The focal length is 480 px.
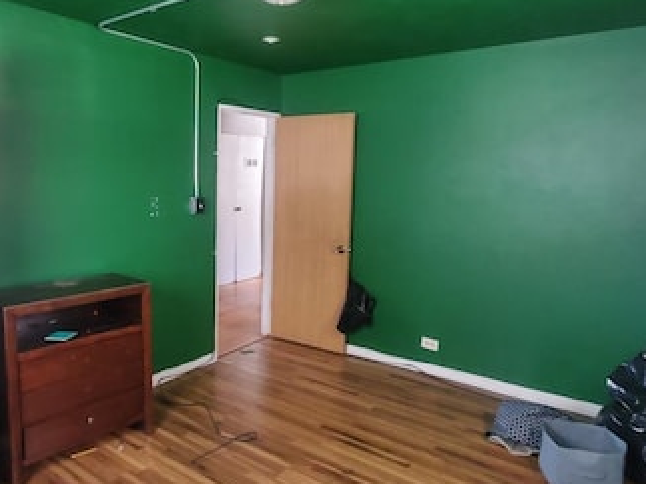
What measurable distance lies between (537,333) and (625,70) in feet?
5.69

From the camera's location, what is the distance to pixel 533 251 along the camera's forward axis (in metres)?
3.51

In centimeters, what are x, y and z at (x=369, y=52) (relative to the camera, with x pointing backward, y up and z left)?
(-353, 141, -31)

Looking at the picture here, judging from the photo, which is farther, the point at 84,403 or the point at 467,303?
the point at 467,303

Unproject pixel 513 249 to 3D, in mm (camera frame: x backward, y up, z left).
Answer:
(-3570, -27, -1257)

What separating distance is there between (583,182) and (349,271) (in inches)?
69.8

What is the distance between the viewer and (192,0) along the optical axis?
7.55 ft

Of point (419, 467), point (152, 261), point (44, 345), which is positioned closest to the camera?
point (44, 345)

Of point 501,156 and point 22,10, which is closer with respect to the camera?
point 22,10

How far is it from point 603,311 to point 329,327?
6.38ft

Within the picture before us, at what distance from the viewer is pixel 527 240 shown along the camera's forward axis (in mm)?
3521

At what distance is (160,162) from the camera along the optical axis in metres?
3.25

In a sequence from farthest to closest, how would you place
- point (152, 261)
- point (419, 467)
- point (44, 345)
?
point (152, 261)
point (419, 467)
point (44, 345)

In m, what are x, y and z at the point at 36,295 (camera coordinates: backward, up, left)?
(-2.28, -0.27, 1.46)

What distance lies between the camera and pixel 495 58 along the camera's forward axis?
136 inches

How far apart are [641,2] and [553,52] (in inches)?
27.3

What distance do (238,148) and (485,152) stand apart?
344cm

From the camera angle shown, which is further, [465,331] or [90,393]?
[465,331]

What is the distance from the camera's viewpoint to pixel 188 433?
282 centimetres

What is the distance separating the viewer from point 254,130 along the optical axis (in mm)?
6230

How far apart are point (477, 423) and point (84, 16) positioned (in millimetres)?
3429

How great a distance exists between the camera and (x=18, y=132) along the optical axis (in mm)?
2395

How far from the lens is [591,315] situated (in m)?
3.38
